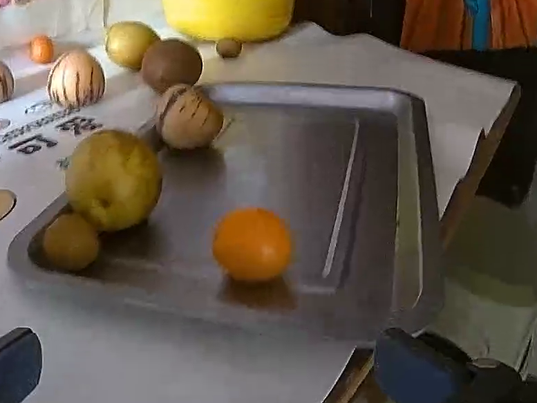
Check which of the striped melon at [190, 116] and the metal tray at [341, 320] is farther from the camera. The striped melon.
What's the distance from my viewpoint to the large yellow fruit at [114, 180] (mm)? 247 mm.
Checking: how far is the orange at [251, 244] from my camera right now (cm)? 21 cm.
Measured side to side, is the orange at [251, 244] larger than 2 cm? Yep.
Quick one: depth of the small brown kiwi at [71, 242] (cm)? 24 cm.
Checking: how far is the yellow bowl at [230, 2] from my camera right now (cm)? 57 cm.
